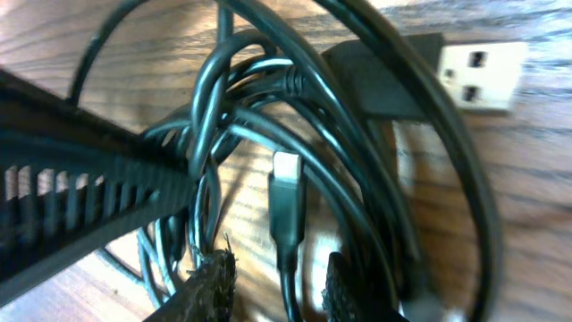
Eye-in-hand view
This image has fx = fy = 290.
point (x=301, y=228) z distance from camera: 9 centimeters.
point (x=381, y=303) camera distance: 6 centimeters.
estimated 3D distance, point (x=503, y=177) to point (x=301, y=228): 6 centimeters.
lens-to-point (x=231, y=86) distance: 9 centimeters.
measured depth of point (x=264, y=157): 11 centimeters.
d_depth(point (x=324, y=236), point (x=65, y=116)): 2 centimeters.
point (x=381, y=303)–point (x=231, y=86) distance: 7 centimeters.
